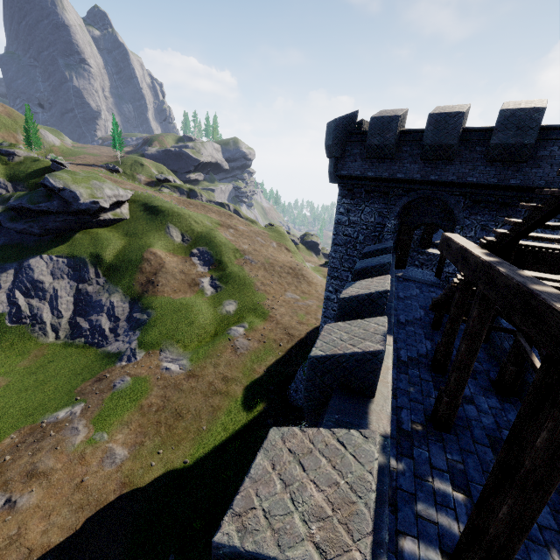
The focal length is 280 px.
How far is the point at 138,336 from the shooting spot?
91.6 feet

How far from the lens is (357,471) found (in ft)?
8.59

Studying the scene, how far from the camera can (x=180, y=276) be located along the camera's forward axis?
3722 centimetres

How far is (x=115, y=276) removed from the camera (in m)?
35.9

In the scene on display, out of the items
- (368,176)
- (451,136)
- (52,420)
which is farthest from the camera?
(52,420)

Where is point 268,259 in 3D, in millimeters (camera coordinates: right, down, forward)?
(-1798, -3130, 42625)

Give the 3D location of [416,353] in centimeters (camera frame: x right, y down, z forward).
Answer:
(397, 215, 812)

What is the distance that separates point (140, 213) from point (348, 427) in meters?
48.8

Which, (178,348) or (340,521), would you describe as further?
(178,348)

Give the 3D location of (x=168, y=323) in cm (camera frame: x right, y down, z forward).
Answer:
(-1160, 451, 2912)

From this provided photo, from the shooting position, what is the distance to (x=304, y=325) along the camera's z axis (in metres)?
28.8

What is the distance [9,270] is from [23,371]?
571 inches

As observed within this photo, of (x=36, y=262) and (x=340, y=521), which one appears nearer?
(x=340, y=521)

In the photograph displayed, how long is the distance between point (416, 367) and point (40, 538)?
1787cm

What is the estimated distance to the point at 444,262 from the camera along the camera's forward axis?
14.5 m

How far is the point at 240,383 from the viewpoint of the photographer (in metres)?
21.6

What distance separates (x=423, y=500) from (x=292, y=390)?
53.7 ft

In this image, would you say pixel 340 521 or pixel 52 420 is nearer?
pixel 340 521

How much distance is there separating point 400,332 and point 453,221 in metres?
8.35

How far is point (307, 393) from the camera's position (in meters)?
5.28

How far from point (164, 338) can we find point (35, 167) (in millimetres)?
41477

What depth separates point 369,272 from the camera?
10.1m

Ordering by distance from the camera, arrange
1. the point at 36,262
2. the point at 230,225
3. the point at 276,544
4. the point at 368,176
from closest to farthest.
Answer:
the point at 276,544 → the point at 368,176 → the point at 36,262 → the point at 230,225
